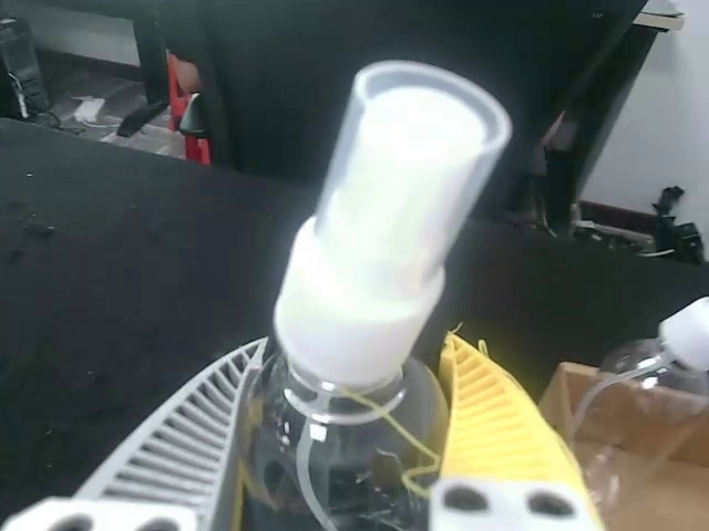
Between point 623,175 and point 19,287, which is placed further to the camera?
point 623,175

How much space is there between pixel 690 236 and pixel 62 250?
1.663 metres

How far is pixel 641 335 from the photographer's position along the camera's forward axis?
0.343 meters

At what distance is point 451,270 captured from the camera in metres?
0.371

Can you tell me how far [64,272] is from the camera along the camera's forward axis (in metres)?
0.328

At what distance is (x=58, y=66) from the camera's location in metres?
2.048

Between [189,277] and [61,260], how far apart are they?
86mm

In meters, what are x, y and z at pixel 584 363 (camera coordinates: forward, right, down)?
(0.318, 0.153, 0.066)

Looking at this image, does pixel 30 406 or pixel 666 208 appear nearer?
pixel 30 406

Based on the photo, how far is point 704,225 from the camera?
1545 millimetres

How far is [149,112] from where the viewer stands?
1.914 metres

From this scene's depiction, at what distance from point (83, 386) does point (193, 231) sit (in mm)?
135

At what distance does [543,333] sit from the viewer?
33.3 cm

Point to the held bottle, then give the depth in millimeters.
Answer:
(345, 449), 97 millimeters

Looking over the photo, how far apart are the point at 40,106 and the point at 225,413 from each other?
2.048m

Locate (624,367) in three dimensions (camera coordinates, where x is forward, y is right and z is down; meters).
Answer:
(0.205, 0.115, 0.044)

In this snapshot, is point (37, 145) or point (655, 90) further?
point (655, 90)

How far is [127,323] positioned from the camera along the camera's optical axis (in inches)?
11.91
